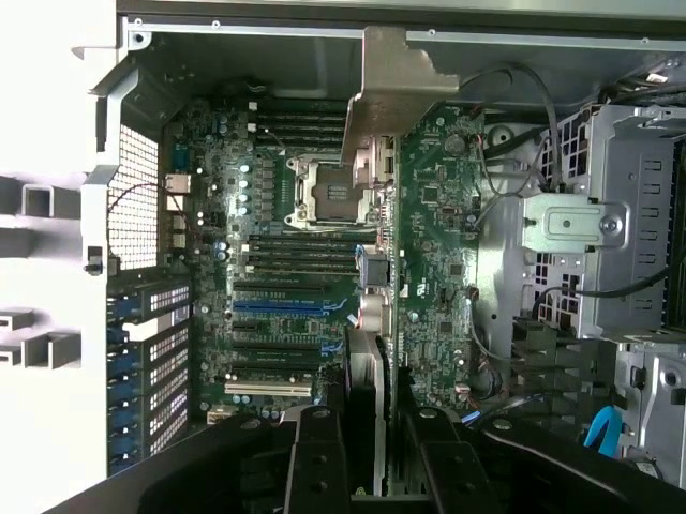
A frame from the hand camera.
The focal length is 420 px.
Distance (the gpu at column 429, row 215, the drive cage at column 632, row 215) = 17cm.
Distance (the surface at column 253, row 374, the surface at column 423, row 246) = 21cm.
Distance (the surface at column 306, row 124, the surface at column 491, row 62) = 18cm.
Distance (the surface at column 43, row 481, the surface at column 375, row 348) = 51cm.
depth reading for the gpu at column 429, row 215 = 42cm.
